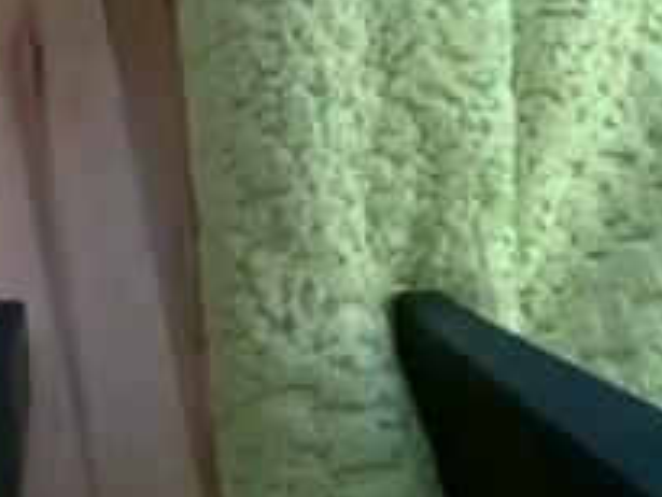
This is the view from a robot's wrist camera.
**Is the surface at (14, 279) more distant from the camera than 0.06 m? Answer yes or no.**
yes

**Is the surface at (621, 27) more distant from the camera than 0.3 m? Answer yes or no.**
no

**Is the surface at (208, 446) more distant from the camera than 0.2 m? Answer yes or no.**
no

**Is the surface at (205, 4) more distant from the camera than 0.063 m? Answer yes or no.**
yes

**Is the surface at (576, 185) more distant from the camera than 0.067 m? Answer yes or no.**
yes

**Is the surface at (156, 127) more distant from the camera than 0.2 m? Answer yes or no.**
no

